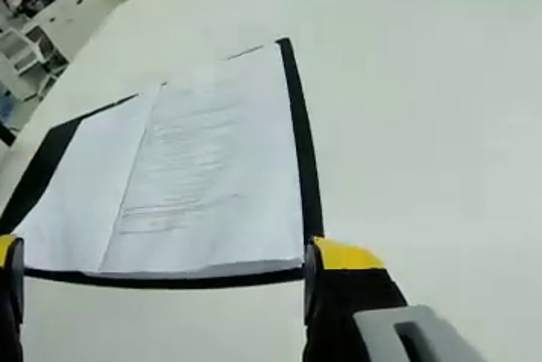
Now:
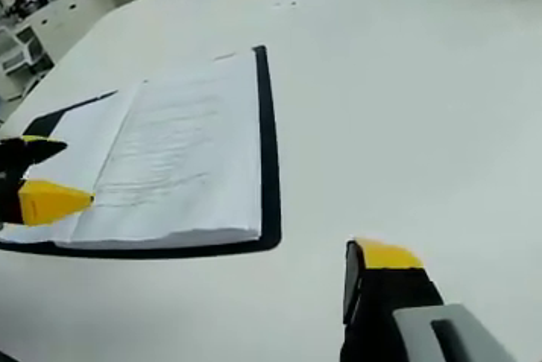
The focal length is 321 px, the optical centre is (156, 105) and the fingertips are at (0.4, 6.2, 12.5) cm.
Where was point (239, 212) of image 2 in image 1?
[280, 239]
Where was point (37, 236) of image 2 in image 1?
[64, 265]
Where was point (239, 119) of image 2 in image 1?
[270, 125]
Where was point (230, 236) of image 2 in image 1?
[271, 266]
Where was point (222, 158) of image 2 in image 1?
[257, 172]
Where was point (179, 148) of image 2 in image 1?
[209, 162]
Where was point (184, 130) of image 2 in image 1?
[212, 140]
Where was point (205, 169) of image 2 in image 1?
[240, 187]
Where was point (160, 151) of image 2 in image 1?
[188, 167]
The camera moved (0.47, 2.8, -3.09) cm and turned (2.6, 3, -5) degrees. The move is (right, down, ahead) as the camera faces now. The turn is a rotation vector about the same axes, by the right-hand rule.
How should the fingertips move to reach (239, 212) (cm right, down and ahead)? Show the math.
Same point in image 1: (280, 239)
Lens distortion: too large to triangulate
Depth ≈ 23.3 cm
Right of the camera ≈ 6.4 cm
Down from the camera ≈ 8.3 cm
From the fingertips = (right, down, depth) - fingertips = (6.4, 8.3, 23.3) - (0.4, 6.2, 12.5) = (6.0, 2.1, 10.8) cm
Would closing now pinch that exact spot? no
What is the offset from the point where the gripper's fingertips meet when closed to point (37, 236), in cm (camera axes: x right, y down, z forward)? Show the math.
Same point in image 1: (64, 265)
Lens distortion: too large to triangulate
Depth ≈ 32.8 cm
Right of the camera ≈ -13.7 cm
Down from the camera ≈ 15.1 cm
From the fingertips = (right, down, depth) - fingertips = (-13.7, 15.1, 32.8) - (0.4, 6.2, 12.5) = (-14.1, 8.9, 20.3) cm
Would closing now pinch that exact spot? no
